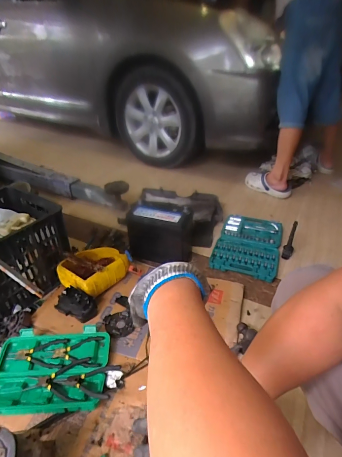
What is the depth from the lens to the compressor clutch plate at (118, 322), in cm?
85.3
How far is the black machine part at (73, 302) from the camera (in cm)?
88.1
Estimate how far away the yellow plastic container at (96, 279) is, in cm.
99.7
